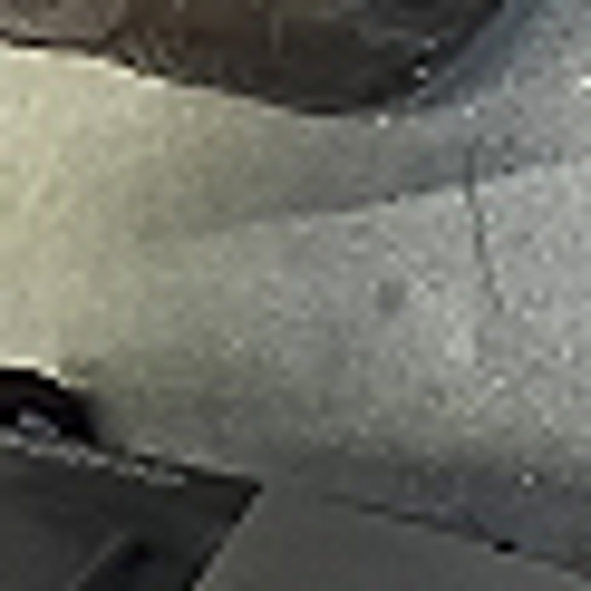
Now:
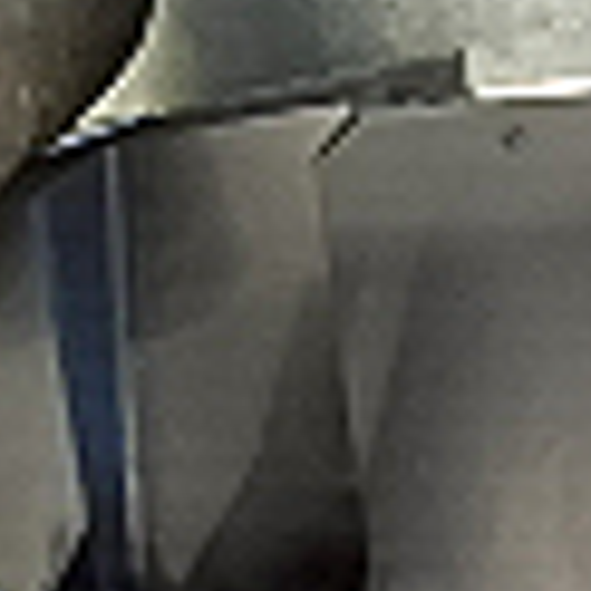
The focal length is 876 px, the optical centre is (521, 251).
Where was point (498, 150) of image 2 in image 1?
out of view
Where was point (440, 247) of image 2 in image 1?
out of view
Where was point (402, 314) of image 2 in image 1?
out of view
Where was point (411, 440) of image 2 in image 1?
out of view
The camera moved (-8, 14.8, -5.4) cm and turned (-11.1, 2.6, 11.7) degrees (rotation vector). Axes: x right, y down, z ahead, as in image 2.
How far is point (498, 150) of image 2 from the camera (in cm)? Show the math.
Same point in image 1: out of view, so can't triangulate
Estimated depth ≈ 30.6 cm
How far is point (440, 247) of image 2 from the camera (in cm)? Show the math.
Same point in image 1: out of view, so can't triangulate
Estimated depth ≈ 32.3 cm
